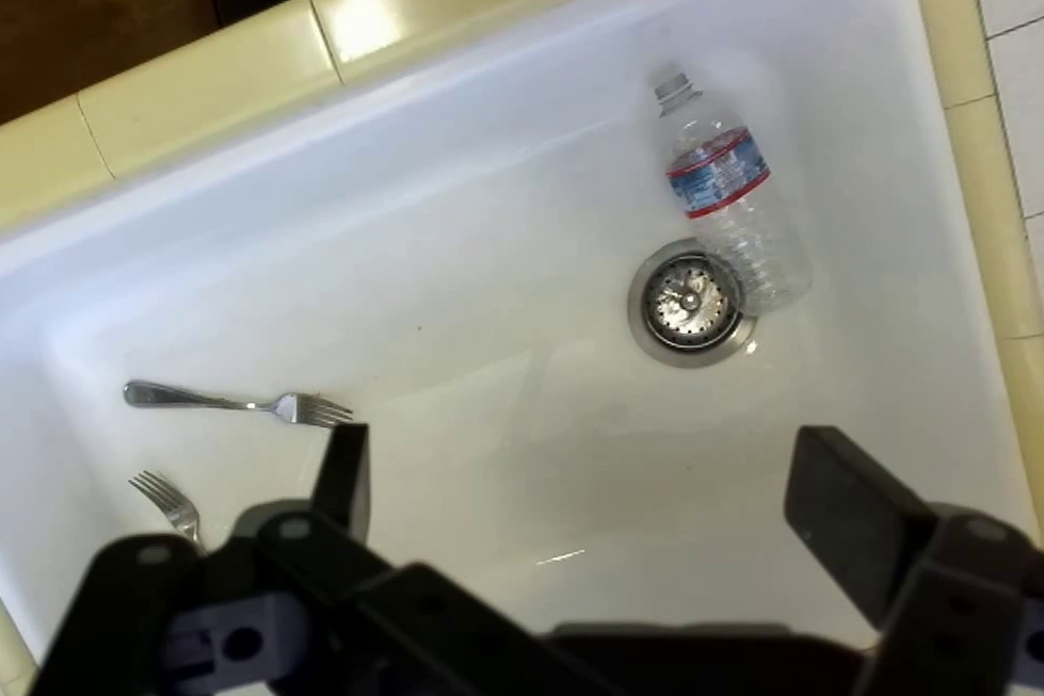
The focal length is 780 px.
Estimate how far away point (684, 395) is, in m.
0.691
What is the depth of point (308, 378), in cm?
70.1
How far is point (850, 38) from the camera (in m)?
0.515
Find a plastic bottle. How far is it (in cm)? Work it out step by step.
Pixel: (723, 184)
Edges: (665, 68), (783, 305)
Apparent size = √((783 - 665)² + (305 - 68)²) = 265 px
Real size ≈ 21.1 cm
Distance = focal length × real size / apparent size = 780 × 21.1 / 265 = 62.1 cm
